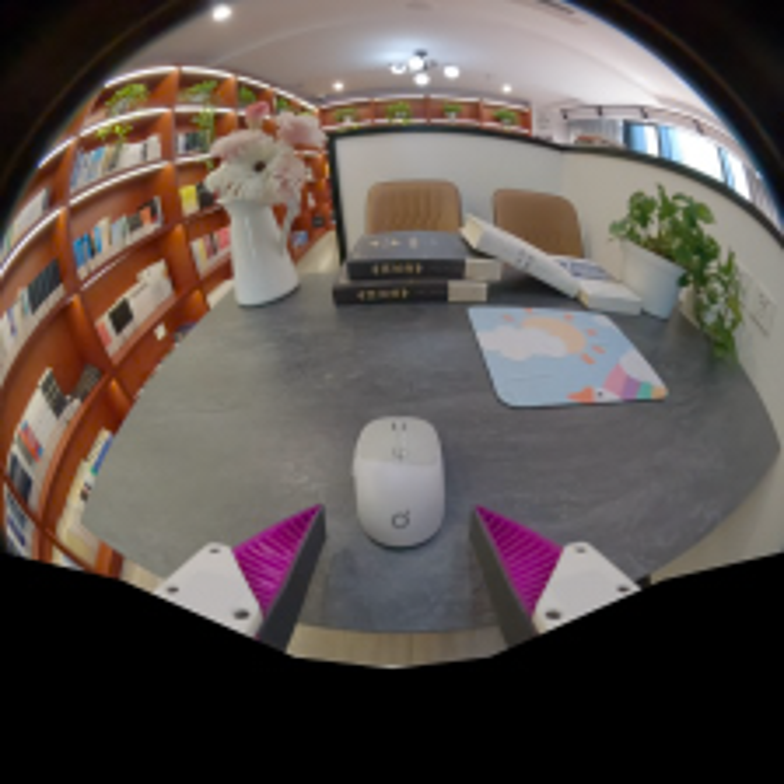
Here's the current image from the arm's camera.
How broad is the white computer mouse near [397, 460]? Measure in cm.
6
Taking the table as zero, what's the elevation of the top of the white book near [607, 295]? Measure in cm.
3
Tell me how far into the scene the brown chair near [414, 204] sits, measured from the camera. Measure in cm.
114
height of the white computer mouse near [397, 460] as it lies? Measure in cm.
4
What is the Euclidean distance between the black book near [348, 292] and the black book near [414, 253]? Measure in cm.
12
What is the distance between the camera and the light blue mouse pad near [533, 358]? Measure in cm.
33
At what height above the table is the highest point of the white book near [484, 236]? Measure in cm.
11
